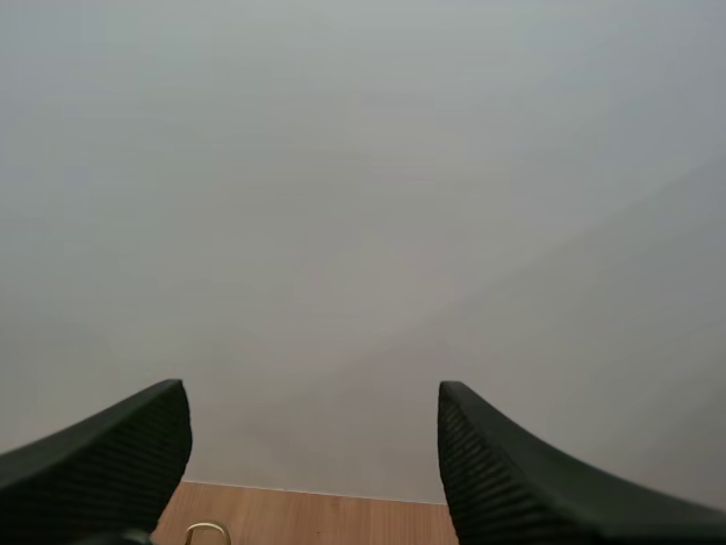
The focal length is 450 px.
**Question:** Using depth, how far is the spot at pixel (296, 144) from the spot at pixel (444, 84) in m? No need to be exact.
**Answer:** 0.12

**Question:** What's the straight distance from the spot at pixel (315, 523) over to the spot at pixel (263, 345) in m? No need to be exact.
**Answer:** 0.29

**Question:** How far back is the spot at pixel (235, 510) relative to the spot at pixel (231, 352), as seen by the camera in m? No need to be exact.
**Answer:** 0.13

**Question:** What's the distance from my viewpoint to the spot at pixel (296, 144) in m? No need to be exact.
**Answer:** 0.34

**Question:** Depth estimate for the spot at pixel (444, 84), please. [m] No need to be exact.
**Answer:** 0.31

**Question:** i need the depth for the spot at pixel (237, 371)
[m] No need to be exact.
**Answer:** 0.51

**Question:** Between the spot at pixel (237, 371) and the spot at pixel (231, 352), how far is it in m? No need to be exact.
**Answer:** 0.03

